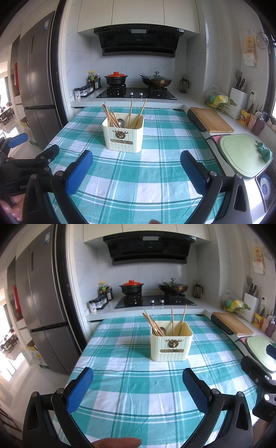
Between the spot at <93, 314> and the metal spoon at <163, 331>, which is nearer the lens? The metal spoon at <163, 331>
Judge whether the teal checked tablecloth at <138, 387> lies more than 20 cm away from the camera. Yes
Which one's further back, the cream ribbed utensil holder at <170, 347> or the spot at <139, 307>? The spot at <139, 307>
If I'm looking through this camera, how far away is the red-lidded pot at <132, 287>? A rough figure will do. 91 cm
